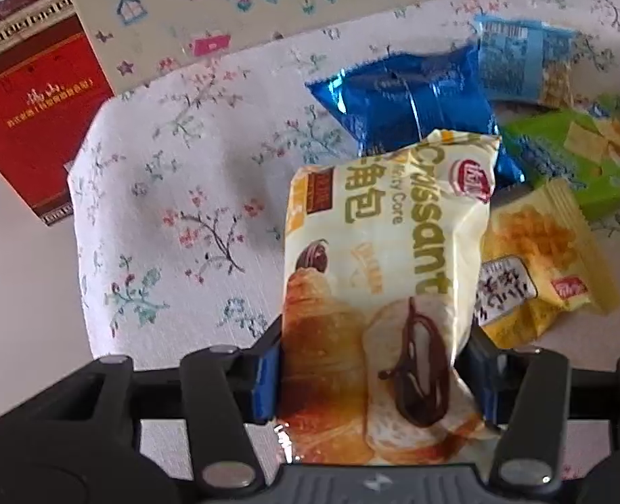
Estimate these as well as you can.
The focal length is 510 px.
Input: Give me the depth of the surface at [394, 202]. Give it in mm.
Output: 123 mm
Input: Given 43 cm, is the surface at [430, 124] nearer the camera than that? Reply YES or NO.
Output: YES
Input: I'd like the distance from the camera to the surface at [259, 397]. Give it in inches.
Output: 4.0 in
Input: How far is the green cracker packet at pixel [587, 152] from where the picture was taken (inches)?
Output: 8.5 in
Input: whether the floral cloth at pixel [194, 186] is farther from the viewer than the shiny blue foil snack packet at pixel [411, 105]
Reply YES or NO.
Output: YES
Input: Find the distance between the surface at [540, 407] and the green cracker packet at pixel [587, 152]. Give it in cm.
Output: 18.9 cm
